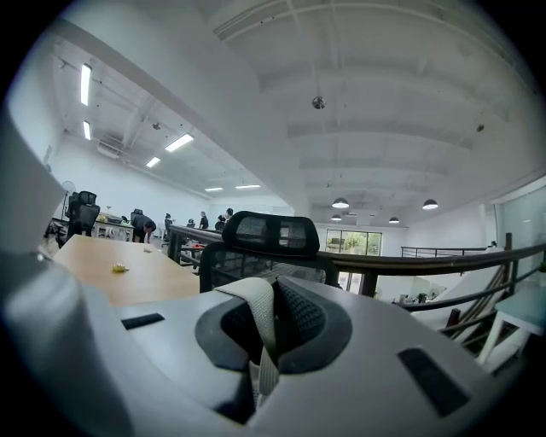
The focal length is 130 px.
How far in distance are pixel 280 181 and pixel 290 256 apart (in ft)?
9.802

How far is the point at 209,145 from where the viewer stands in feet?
11.851

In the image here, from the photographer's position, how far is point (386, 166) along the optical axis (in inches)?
124.30

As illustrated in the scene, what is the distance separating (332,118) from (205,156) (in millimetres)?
4190

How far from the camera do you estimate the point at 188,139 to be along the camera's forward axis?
2389 mm

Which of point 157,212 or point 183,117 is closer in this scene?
point 183,117

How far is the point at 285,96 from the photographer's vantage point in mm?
2015

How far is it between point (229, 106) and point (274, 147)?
142.9 centimetres

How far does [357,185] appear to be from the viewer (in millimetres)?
4335

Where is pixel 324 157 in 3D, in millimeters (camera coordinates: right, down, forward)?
(1523, -1776, 3637)

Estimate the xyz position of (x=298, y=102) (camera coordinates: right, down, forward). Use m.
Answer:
(0.474, -2.309, 2.137)

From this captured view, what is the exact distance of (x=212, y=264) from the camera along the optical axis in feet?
1.504

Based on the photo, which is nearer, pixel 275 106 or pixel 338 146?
pixel 275 106

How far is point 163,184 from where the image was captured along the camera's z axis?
4.656 meters

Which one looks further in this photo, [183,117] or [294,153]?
[294,153]

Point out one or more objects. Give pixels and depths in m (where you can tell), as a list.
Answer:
- chair (268, 235): 0.505 m
- grey webbing strap (257, 321)

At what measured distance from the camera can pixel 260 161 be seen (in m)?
2.396

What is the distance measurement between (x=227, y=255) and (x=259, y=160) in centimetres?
224.6
